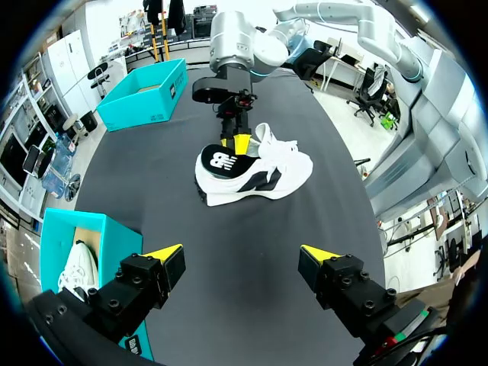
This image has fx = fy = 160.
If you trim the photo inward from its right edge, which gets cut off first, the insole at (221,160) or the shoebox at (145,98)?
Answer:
The insole
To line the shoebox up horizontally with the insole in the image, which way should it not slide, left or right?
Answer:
Left
